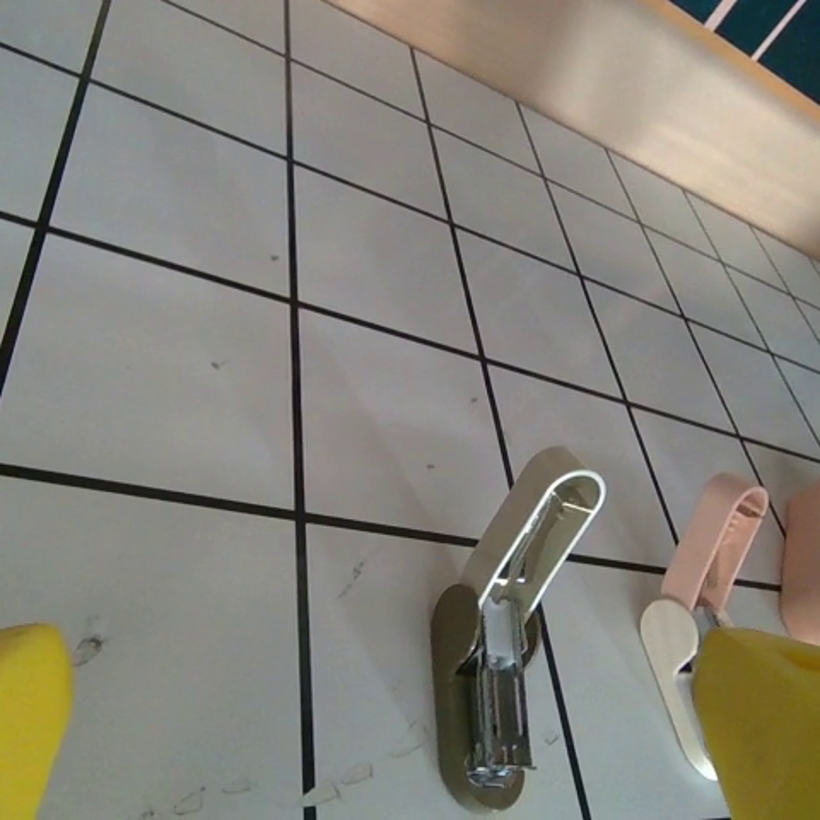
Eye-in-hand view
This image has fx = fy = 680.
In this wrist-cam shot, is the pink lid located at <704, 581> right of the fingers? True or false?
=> true
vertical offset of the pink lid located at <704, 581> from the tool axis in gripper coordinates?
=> 11.1 centimeters down
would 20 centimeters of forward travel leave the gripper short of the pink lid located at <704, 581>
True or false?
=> false
